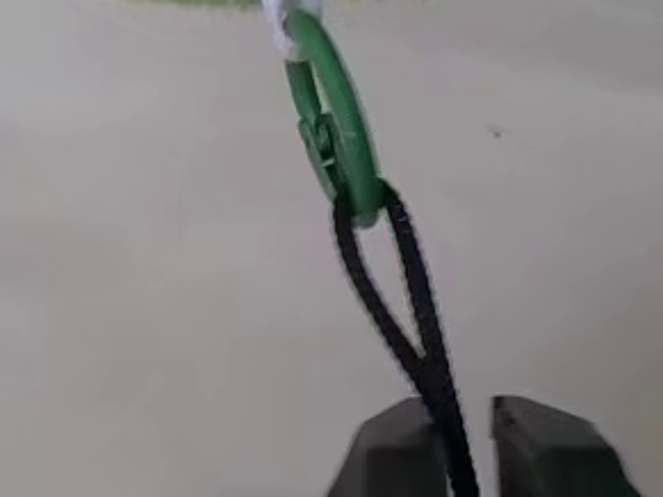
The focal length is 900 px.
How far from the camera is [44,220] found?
0.590 feet

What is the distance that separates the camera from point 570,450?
0.08 metres

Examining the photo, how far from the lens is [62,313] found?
0.16 m

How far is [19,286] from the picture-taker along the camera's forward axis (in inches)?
6.47

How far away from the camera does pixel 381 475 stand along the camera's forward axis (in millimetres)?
76

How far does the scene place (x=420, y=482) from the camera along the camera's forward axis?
0.250 feet

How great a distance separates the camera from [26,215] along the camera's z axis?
0.18 metres

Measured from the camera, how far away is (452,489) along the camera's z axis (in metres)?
0.08
